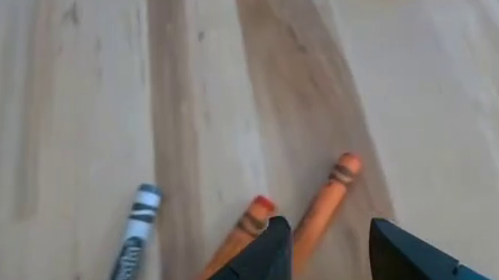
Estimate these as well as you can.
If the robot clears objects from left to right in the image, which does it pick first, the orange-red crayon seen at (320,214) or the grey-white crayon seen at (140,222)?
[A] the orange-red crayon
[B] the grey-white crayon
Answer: [B] the grey-white crayon
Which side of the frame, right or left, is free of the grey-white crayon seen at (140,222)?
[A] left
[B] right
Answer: [B] right
